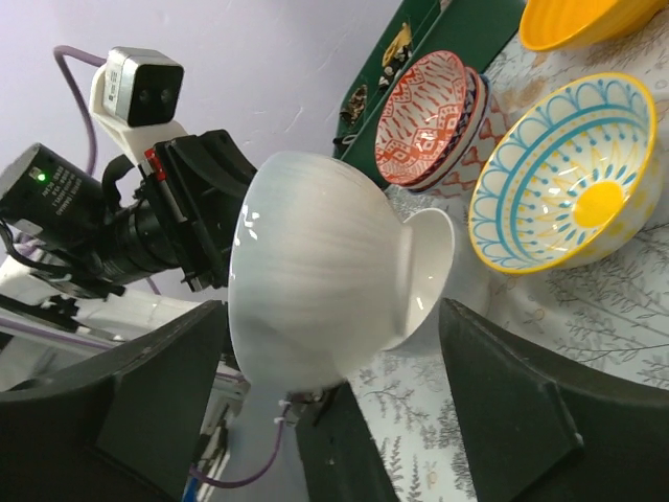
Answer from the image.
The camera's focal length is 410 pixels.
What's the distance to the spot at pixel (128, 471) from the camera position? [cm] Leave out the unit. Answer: 8.1
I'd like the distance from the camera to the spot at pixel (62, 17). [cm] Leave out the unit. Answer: 66.3
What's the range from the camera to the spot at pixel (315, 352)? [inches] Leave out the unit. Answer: 6.5
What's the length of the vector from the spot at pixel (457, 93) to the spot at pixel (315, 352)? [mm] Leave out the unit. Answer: 306
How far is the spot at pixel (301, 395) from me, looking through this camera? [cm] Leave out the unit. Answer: 57.4
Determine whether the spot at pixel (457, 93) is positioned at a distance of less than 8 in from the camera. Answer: no
